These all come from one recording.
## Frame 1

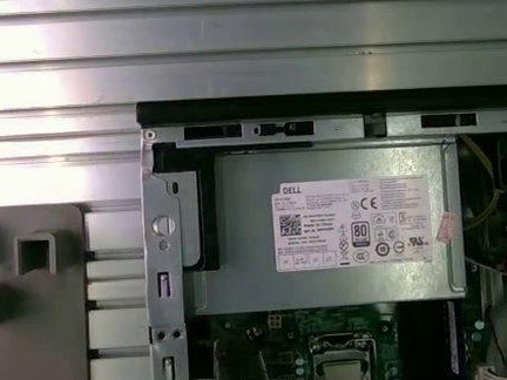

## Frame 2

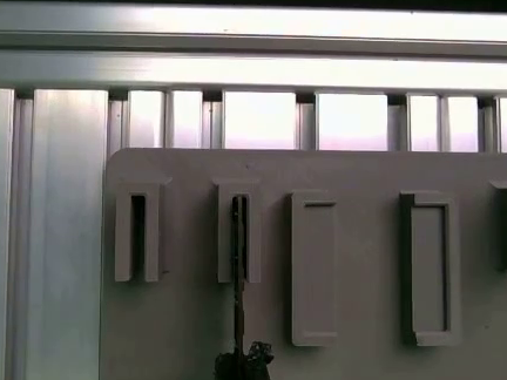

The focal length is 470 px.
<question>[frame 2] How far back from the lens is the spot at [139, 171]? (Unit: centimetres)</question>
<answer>18cm.</answer>
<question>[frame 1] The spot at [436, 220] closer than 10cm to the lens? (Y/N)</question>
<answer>N.</answer>
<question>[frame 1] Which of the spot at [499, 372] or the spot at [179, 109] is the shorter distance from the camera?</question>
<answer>The spot at [179, 109].</answer>
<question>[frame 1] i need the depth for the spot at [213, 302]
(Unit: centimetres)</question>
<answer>22cm.</answer>
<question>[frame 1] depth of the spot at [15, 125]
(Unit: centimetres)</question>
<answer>36cm.</answer>
